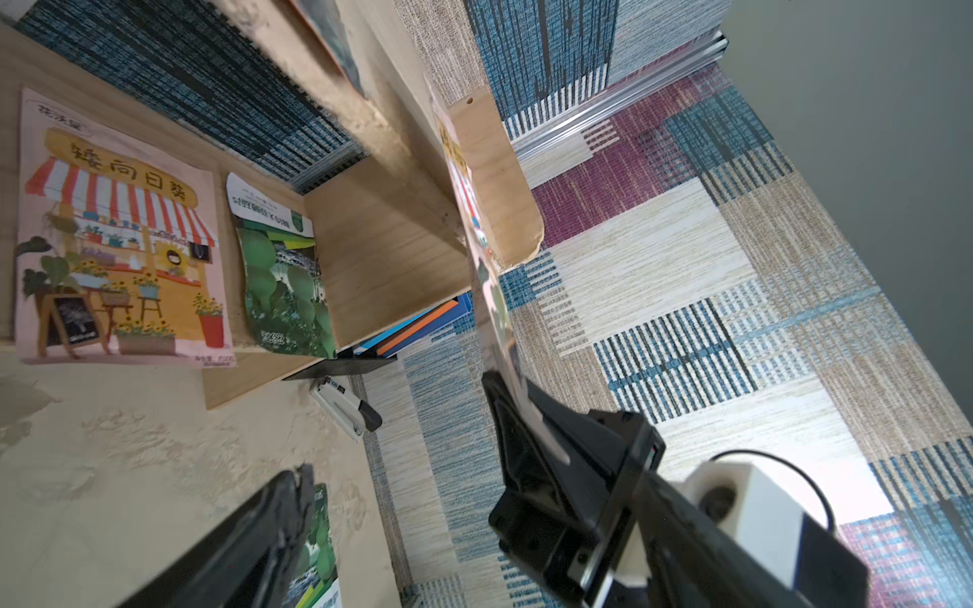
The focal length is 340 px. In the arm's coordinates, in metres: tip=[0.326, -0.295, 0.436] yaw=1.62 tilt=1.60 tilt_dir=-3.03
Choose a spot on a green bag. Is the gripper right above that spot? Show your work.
Green bag: pixel (284, 284)
Spot straight below the gripper: below the picture
Gap right in the picture ≈ -0.054 m
Gap up in the picture ≈ 0.254 m
Picture right, in the arm's axes = (cos(yaw), sin(yaw)) = (cos(1.62), sin(1.62)) = (-0.049, 0.999)
Picture up, in the arm's axes = (-sin(yaw), cos(yaw)) = (-0.999, -0.049)
Move = gap right × picture right + gap up × picture up = -0.054 × (-0.049, 0.999) + 0.254 × (-0.999, -0.049) = (-0.251, -0.066) m
Target = tip + move = (0.326, -0.295) + (-0.251, -0.066) = (0.075, -0.361) m
Length of the move = √((-0.251)² + (-0.066)²) = 0.260 m
Lined up (within 0.02 m)? 0.260 ≥ 0.02, so no
